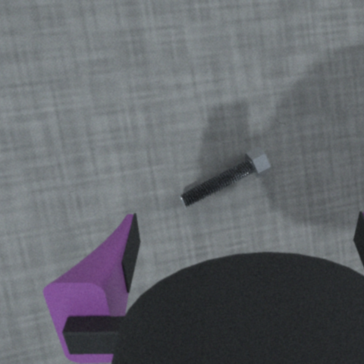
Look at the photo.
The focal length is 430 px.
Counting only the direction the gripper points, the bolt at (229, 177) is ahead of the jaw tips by 5 cm.
